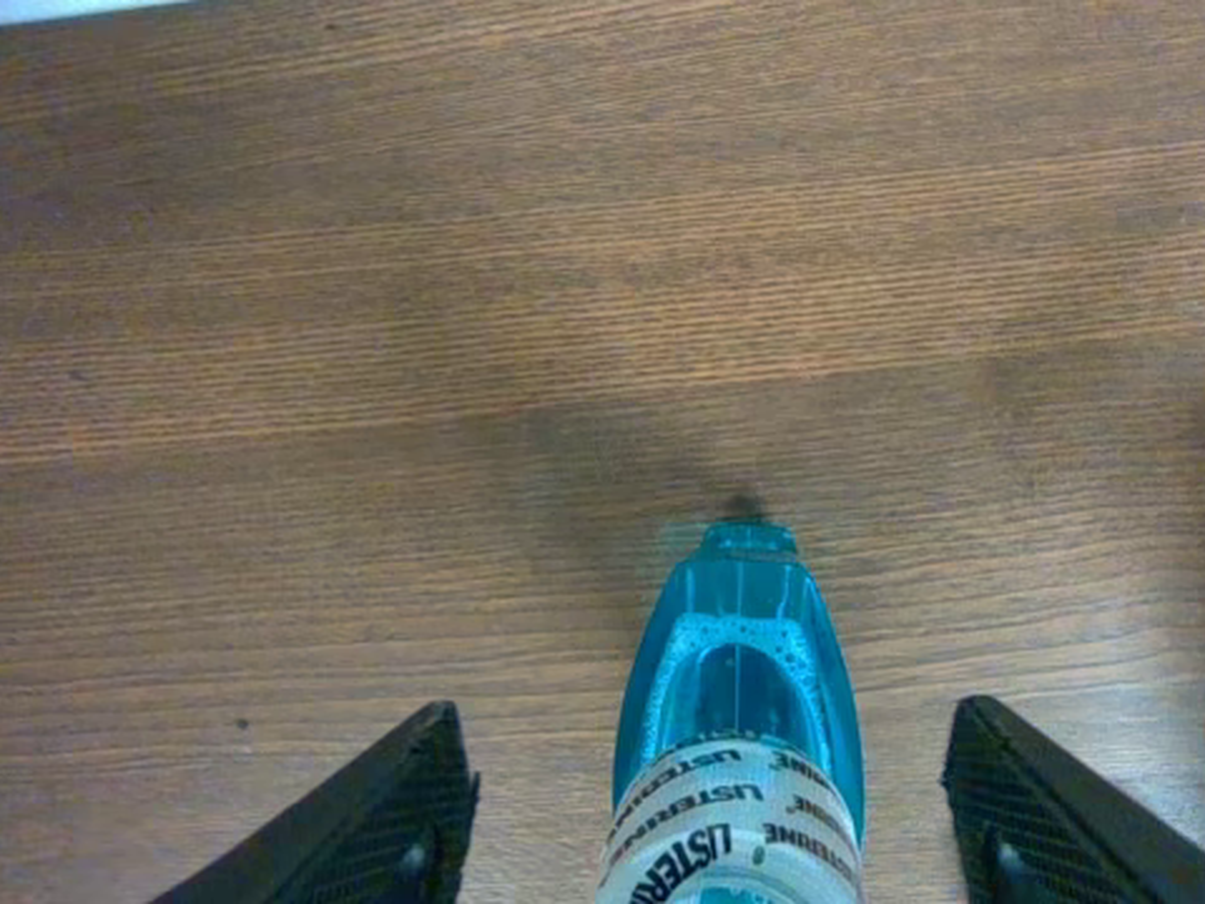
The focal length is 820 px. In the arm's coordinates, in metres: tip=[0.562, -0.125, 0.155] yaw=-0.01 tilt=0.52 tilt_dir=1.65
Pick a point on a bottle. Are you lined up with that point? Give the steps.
Bottle: at (736, 729)
Going straight down, the gripper lands at: (709, 742)
Offset right in the picture ≈ 0.003 m
Offset up in the picture ≈ -0.002 m
Picture right, in the arm's axes = (cos(yaw), sin(yaw)) = (cos(-0.01), sin(-0.01)) = (1.000, -0.010)
Picture up, in the arm's axes = (-sin(yaw), cos(yaw)) = (0.010, 1.000)
Move = offset right * picture right + offset up * picture up = 0.003 * (1.000, -0.010) + (-0.002) * (0.010, 1.000) = (0.003, -0.002) m
Goal = tip + move = (0.562, -0.125) + (0.003, -0.002) = (0.565, -0.127) m
Length of the move = sqrt(0.003^2 + (-0.002)^2) = 0.004 m
Lined up (within 0.02 m)? 0.004 < 0.02, so yes
